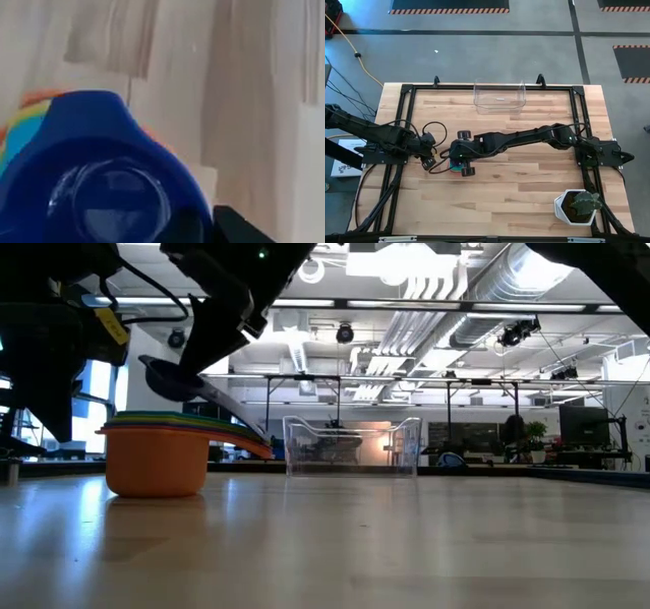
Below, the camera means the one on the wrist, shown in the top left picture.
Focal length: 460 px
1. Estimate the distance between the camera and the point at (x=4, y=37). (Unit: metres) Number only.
0.229
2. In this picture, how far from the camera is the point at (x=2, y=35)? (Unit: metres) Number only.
0.229
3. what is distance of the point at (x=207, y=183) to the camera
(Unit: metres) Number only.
0.231
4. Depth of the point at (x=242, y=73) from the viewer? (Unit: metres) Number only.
0.257
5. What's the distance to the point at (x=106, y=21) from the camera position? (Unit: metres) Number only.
0.246
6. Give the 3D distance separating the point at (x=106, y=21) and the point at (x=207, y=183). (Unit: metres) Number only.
0.101
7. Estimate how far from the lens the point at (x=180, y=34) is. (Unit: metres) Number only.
0.255
